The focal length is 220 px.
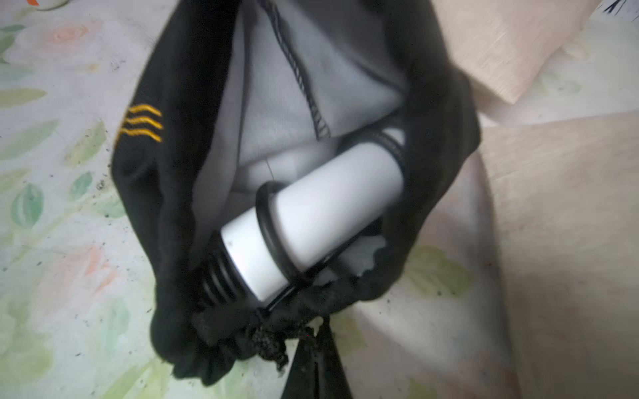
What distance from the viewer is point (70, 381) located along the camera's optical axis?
102mm

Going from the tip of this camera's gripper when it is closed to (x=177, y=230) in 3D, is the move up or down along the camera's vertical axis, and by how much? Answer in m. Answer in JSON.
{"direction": "up", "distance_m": 0.044}

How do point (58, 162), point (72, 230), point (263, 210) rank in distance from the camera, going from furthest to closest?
point (58, 162), point (72, 230), point (263, 210)

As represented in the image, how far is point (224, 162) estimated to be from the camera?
0.080 metres

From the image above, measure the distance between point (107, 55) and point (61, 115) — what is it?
7.8 centimetres

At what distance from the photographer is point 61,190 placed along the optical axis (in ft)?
0.485

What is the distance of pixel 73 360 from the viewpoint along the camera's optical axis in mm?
106

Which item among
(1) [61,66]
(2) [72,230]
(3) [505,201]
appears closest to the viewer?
(3) [505,201]

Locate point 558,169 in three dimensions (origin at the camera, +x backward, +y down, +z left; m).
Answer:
(-0.095, -0.016, -0.104)

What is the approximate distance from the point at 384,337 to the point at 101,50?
13.31 inches

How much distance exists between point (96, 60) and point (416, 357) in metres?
0.341

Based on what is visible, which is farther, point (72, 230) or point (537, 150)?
point (72, 230)

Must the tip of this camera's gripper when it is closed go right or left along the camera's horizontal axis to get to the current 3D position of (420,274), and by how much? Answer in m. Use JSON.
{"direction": "right", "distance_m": 0.057}

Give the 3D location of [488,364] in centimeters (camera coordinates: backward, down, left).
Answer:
(-10.3, 6.7, -8.1)

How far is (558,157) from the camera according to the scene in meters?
0.097

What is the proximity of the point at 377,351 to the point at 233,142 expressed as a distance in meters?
0.107

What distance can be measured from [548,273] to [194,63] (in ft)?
0.440

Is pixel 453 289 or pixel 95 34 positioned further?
pixel 95 34

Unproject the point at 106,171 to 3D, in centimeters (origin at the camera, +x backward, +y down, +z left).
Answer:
(-15.5, -2.4, 14.3)

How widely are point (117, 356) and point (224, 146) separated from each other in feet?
0.360

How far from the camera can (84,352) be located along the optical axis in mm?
107

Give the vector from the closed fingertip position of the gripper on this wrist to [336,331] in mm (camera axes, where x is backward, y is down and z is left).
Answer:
(-14, 5, -10)

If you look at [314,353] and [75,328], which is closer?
[314,353]

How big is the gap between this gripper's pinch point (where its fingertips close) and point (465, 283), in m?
0.085

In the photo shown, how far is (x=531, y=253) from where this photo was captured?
86 millimetres

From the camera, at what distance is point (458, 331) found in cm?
10.9

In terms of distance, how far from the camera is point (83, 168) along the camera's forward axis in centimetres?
15.6
